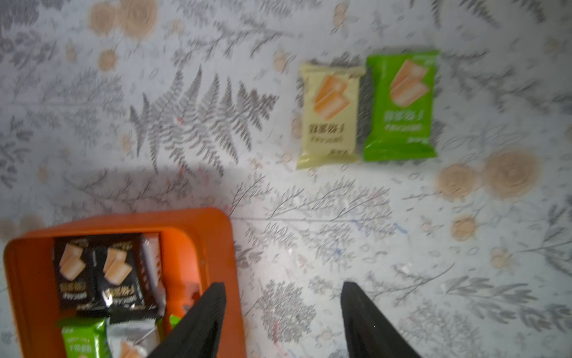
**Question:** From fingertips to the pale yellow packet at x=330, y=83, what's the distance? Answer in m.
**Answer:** 0.147 m

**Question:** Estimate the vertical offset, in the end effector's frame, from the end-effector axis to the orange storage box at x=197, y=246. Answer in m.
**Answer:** 0.021 m down

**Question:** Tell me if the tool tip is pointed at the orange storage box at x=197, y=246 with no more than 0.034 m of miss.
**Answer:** No

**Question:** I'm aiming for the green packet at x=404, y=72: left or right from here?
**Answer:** Right

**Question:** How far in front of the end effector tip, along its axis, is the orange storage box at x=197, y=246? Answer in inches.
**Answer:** 1.9 in

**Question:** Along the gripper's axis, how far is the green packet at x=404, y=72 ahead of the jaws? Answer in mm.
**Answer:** 112 mm

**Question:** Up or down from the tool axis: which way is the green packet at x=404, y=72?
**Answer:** Up

